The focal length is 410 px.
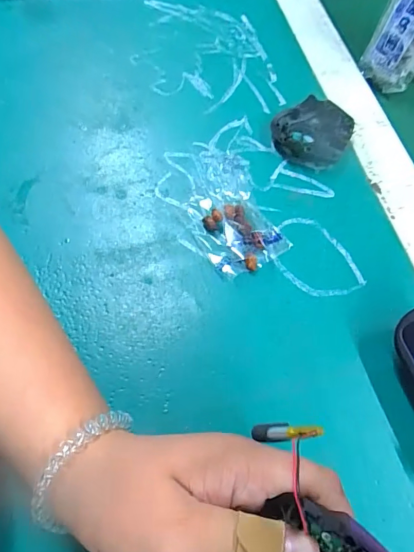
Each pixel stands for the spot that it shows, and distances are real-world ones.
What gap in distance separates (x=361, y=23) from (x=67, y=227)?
15.76 inches

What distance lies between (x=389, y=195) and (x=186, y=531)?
27.7 cm

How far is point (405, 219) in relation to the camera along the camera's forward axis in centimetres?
31.0

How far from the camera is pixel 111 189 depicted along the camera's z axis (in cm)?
31.8

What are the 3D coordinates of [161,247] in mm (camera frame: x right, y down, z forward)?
(-34, -19, 294)

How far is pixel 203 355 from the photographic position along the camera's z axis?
0.841ft

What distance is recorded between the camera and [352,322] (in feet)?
0.883

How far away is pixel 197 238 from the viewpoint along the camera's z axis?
29.6 centimetres

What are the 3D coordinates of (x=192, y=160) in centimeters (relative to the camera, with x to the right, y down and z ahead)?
(-1.2, -9.0, 33.2)

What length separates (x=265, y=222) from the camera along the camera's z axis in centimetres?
30.3

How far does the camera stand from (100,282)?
0.281 meters

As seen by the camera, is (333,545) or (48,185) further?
(48,185)

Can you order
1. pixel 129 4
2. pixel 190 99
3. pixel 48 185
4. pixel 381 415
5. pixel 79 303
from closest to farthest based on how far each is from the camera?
pixel 381 415, pixel 79 303, pixel 48 185, pixel 190 99, pixel 129 4

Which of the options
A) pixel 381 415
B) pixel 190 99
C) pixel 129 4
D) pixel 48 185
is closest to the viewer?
pixel 381 415

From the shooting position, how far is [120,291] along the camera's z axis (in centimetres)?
27.8

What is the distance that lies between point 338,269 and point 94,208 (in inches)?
7.21

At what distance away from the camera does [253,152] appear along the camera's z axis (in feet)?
1.107

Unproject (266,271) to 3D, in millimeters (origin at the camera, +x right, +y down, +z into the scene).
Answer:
(40, -2, 285)

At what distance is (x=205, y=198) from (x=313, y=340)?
0.132 m

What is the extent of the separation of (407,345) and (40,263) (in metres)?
0.245

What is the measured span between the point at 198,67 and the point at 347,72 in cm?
13.2

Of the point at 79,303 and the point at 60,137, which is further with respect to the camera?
the point at 60,137

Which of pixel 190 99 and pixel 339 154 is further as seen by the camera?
pixel 190 99
